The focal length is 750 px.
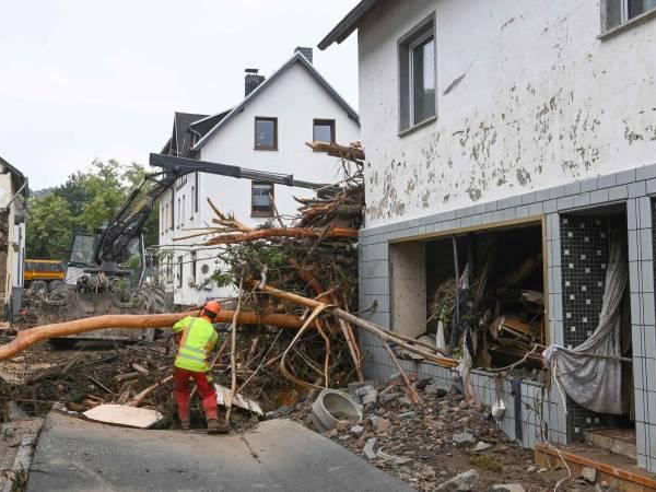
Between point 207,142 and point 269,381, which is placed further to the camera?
point 207,142

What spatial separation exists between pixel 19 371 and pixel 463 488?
29.1 feet

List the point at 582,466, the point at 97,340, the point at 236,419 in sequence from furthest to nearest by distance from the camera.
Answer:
the point at 97,340, the point at 236,419, the point at 582,466

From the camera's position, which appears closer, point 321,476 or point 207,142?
point 321,476

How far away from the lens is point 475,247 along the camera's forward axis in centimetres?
951

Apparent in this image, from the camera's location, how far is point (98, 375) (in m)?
11.8

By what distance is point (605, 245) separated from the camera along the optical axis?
7251mm

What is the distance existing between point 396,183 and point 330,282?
2056 mm

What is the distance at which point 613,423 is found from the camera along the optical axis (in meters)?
7.11

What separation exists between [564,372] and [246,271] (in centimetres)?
563

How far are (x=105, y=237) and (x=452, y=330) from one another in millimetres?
13121

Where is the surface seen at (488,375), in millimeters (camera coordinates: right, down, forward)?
(1736, 1407, 8248)

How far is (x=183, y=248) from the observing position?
44.7 feet

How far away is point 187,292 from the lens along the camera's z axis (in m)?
31.5

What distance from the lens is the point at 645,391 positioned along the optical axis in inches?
236

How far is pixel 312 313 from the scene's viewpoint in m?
10.7

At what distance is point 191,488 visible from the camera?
6501 millimetres

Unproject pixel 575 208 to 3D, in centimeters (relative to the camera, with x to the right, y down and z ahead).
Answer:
(223, -34, 689)

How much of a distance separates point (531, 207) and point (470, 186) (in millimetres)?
1304

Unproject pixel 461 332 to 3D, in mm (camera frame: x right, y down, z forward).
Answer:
(1644, 1069, 9331)

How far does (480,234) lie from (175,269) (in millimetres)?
23908

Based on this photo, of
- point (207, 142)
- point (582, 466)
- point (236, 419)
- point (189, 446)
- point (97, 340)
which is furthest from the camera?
point (207, 142)

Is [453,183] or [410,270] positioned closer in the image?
[453,183]
